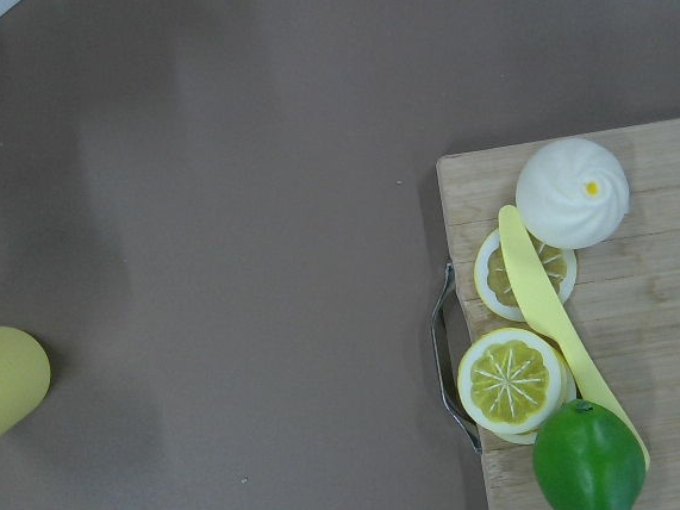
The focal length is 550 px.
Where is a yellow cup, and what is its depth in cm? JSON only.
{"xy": [23, 368], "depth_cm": 31.0}
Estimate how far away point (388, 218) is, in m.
0.337
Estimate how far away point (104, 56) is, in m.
0.338
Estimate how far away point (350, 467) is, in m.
0.339
